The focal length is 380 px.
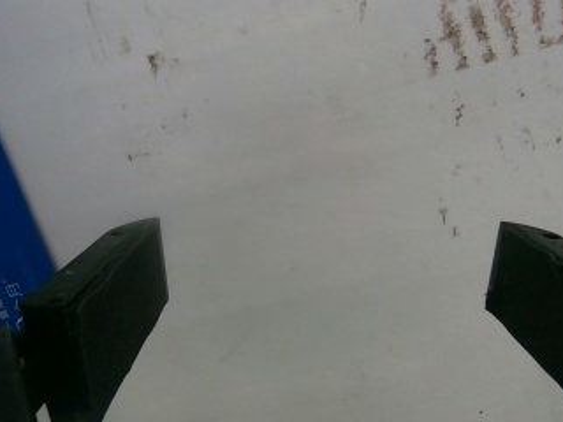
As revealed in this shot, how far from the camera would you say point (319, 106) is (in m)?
0.166

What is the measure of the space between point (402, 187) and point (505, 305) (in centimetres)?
9.2

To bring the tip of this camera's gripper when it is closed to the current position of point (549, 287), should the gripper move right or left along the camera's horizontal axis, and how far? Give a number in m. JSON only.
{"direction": "right", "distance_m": 0.040}

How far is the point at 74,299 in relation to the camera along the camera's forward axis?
0.063 meters

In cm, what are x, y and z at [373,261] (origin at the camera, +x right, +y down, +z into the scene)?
(4.3, 2.4, 18.0)

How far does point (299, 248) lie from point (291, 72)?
3.10 inches

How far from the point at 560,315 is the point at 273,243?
0.123 meters

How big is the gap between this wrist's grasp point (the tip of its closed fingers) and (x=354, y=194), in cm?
6.6

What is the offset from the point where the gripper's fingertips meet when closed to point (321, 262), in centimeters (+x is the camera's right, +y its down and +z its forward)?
(0.7, 1.7, 6.8)

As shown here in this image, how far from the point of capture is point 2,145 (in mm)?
174

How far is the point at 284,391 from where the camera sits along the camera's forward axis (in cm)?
19.7

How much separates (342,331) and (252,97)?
0.119 meters

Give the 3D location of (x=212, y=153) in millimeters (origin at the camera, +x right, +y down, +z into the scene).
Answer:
(-31, -26, 172)

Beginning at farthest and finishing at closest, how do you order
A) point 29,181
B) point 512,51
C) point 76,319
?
point 29,181 > point 512,51 > point 76,319

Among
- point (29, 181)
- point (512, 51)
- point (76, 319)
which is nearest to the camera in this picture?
point (76, 319)

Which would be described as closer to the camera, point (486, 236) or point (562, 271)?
point (562, 271)

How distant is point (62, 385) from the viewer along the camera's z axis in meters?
0.063

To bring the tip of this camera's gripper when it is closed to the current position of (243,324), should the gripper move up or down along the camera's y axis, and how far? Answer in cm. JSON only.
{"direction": "down", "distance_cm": 4.9}

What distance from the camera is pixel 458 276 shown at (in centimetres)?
18.0

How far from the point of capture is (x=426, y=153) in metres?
0.168

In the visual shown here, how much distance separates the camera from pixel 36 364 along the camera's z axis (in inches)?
2.46

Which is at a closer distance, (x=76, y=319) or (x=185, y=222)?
(x=76, y=319)

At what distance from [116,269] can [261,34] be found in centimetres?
12.4

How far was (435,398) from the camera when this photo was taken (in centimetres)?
19.4

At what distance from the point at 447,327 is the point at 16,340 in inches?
7.05

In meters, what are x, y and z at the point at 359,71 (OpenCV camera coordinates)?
(0.033, -0.059, 0.162)

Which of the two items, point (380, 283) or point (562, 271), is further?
point (380, 283)
